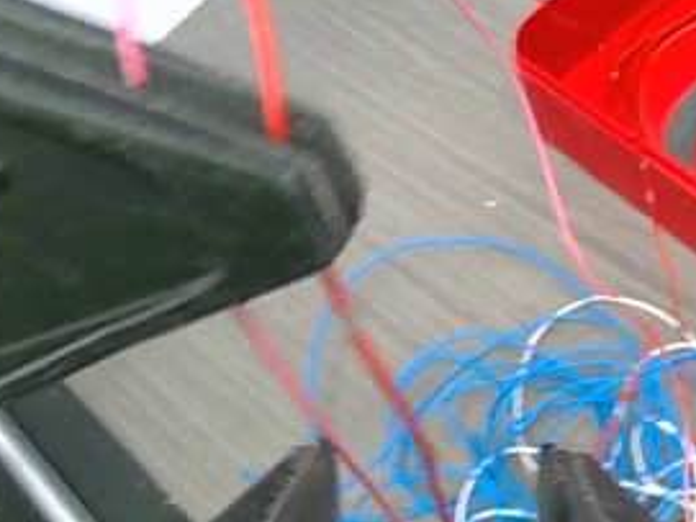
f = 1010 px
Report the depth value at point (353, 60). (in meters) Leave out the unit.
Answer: 0.603
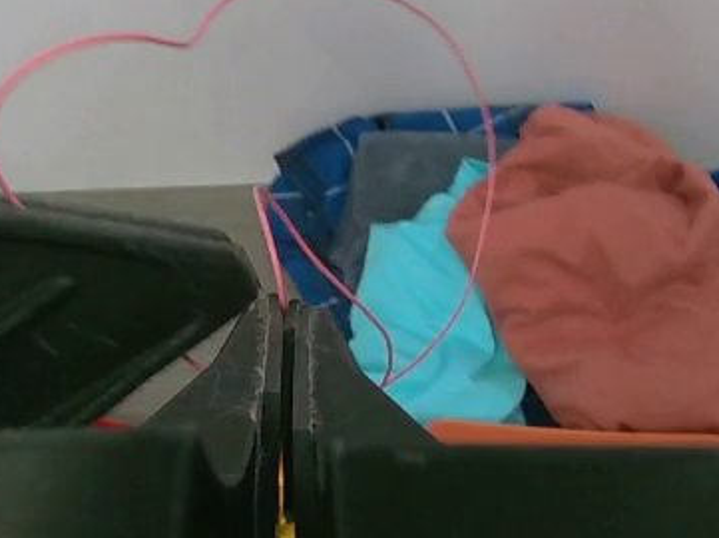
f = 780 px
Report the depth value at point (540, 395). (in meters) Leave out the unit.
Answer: 0.500
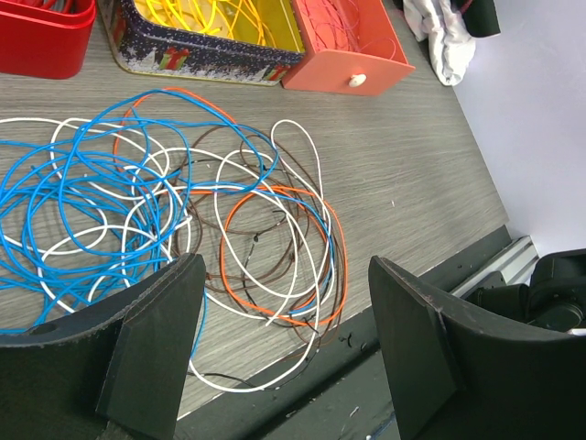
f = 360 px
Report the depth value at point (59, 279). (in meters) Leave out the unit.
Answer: 0.206
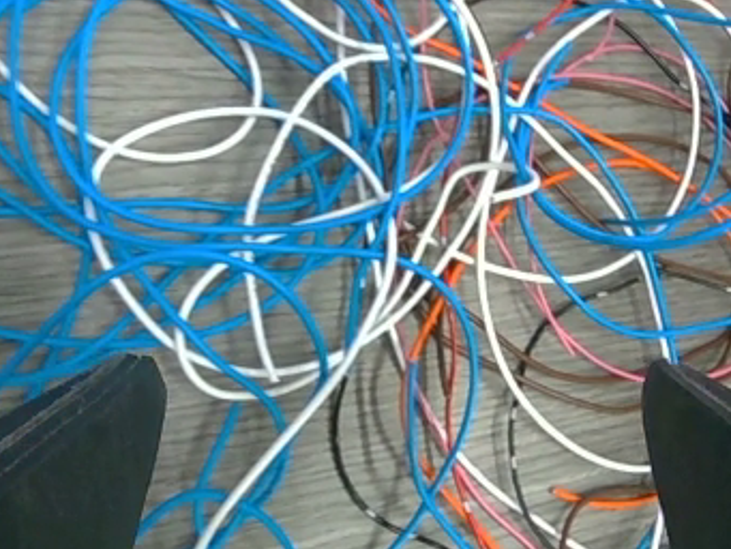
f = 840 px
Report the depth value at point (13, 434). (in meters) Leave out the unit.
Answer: 0.107
